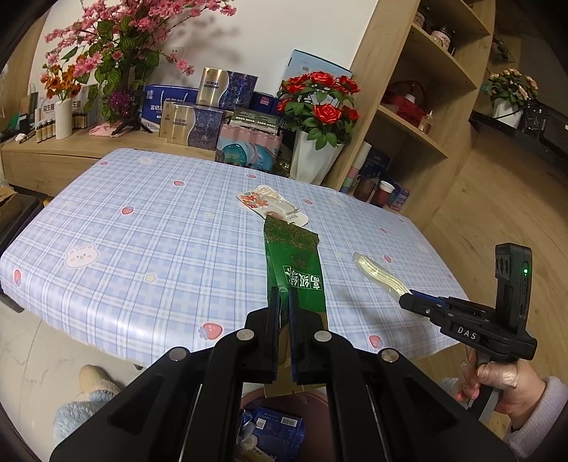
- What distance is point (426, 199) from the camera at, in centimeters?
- About 80.4cm.
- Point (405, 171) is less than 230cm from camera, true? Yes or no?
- Yes.
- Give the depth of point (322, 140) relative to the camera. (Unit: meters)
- About 0.586m.
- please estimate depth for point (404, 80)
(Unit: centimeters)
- About 73.4cm.
